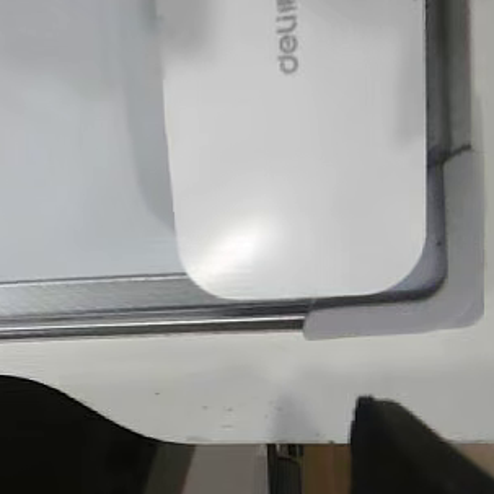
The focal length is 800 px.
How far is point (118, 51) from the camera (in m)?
0.223
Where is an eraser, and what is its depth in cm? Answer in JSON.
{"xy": [295, 106], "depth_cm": 18.6}
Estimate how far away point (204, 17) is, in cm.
18.5
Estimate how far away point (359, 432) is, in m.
0.113
